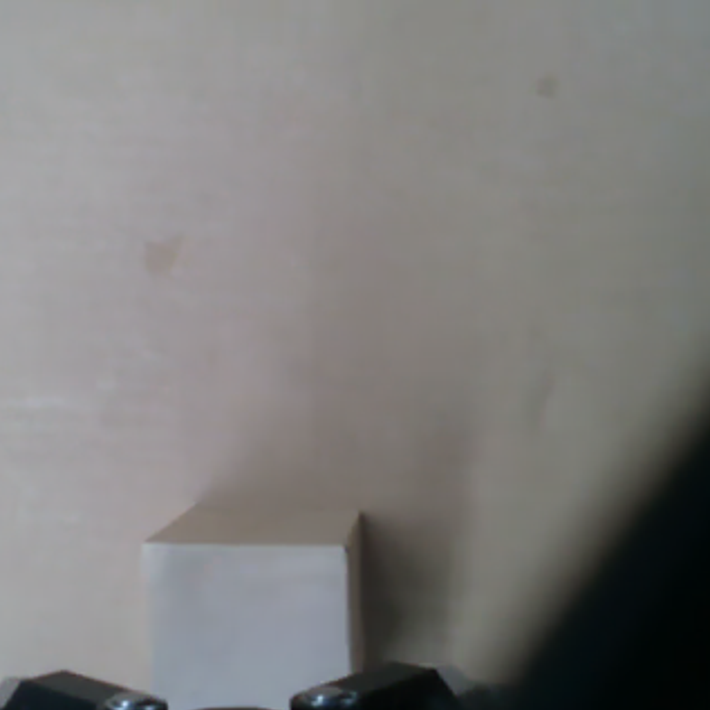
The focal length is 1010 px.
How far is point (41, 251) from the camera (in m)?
0.350
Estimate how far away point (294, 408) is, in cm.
33.7
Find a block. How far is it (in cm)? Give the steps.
Pixel: (251, 572)
Endpoints: (149, 610), (357, 606)
Span in the image = √((357 - 149)² + (610 - 606)²) = 208 px
True span ≈ 5.8 cm
Distance = focal length × true span / span in the image = 1010 × 5.8 / 208 = 28.2 cm
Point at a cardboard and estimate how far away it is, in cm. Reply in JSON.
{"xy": [316, 245], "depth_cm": 33.3}
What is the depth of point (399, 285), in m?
0.329
